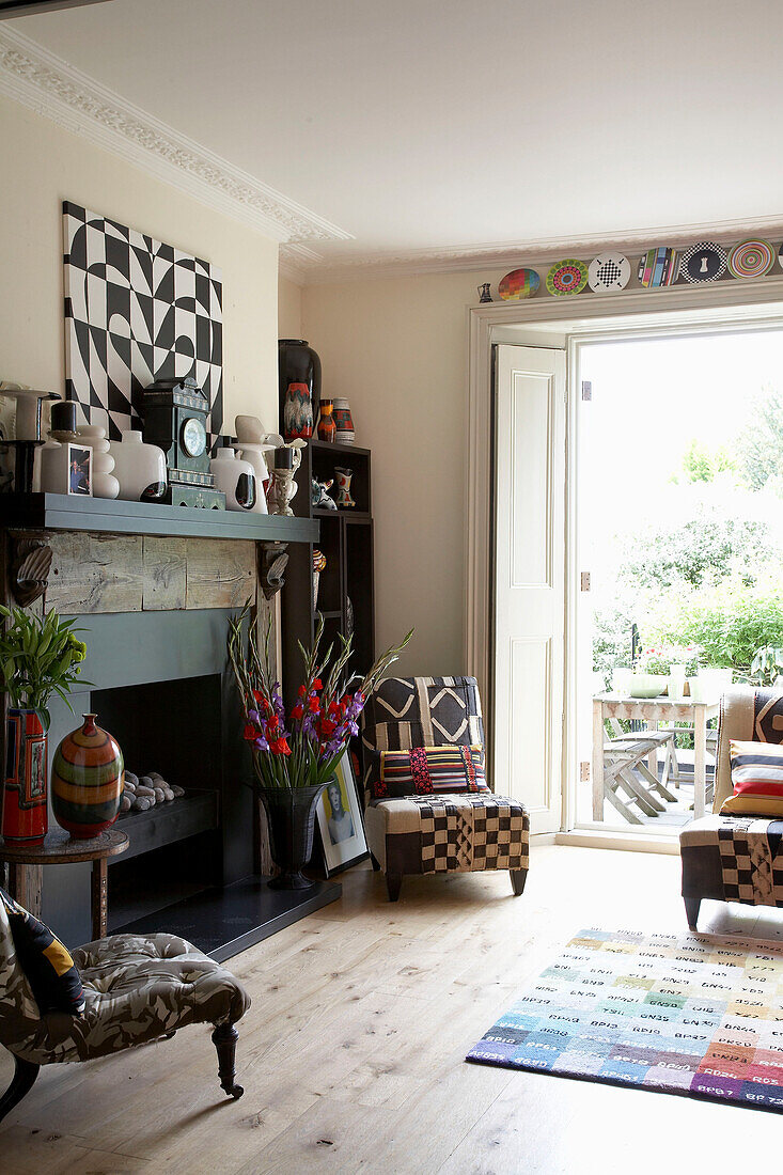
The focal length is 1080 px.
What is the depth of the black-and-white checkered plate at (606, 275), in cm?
494.1
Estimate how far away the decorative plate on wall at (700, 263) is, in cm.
480.1
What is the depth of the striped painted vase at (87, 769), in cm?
289.8
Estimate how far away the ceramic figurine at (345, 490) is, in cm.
513.7
